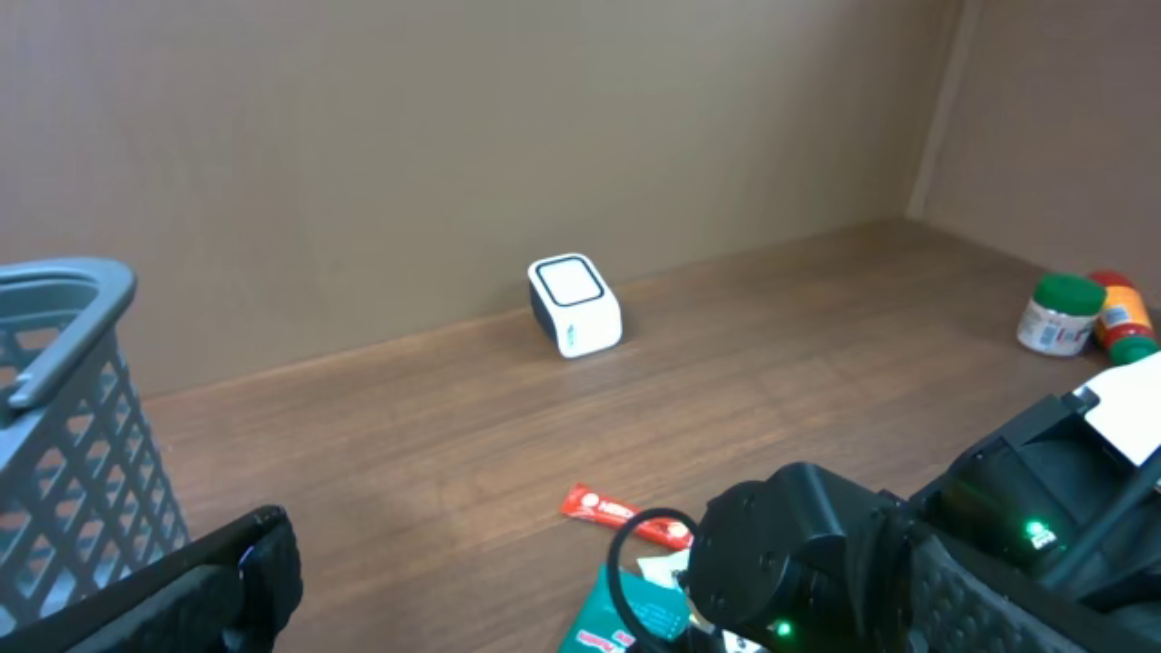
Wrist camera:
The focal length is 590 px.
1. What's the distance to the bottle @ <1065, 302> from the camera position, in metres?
Around 0.691 m.
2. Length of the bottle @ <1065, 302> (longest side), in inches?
Maybe 4.0 in.
